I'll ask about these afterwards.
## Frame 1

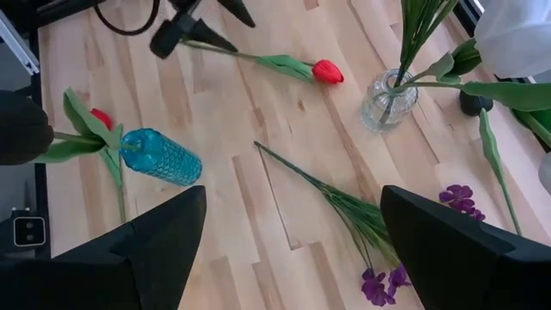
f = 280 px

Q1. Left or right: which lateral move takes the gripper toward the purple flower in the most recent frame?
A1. right

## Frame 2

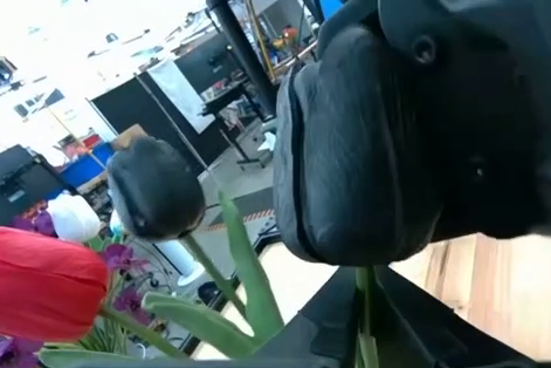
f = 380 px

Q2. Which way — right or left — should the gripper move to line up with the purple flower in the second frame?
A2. left

